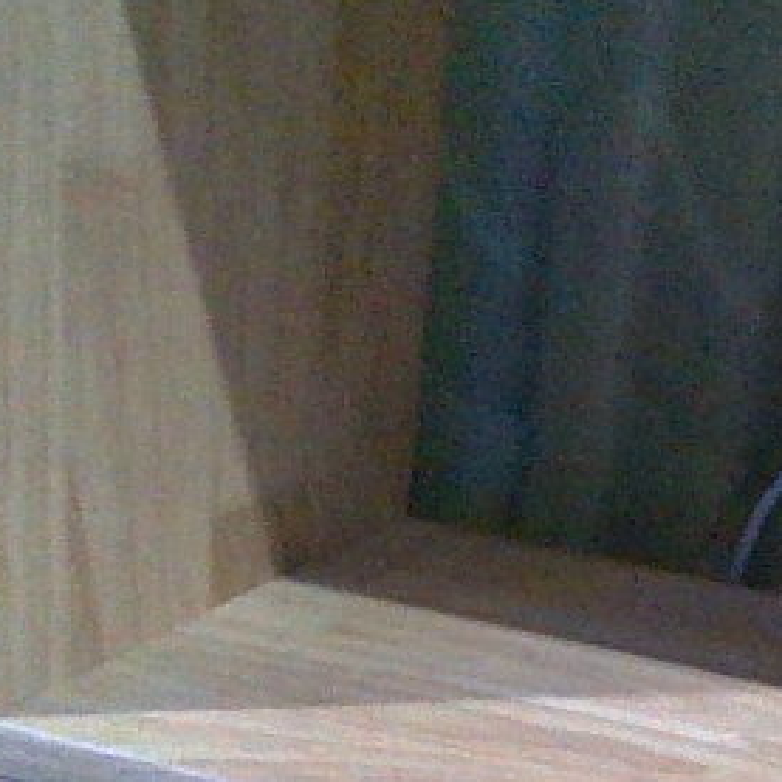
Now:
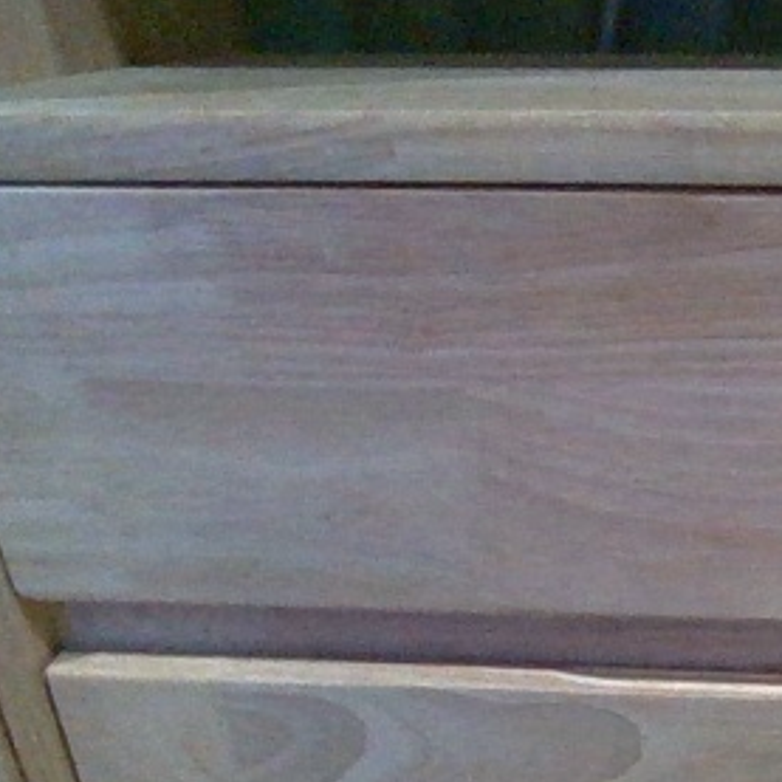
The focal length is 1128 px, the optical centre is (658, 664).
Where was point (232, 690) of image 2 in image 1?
out of view
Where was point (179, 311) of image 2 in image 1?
out of view
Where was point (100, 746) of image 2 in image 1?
out of view
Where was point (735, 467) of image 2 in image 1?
out of view
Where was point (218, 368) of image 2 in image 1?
out of view
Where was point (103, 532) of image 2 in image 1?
out of view
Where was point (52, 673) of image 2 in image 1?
out of view
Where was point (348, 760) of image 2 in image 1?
out of view
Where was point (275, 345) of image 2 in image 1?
out of view
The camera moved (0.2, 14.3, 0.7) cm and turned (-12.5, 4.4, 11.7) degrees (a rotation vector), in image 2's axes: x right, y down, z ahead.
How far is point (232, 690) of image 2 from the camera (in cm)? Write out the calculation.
Match in image 1: out of view, so can't triangulate
Depth by eye ≈ 41.1 cm
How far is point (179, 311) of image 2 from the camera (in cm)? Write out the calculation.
Match in image 1: out of view, so can't triangulate
Depth by eye ≈ 33.3 cm
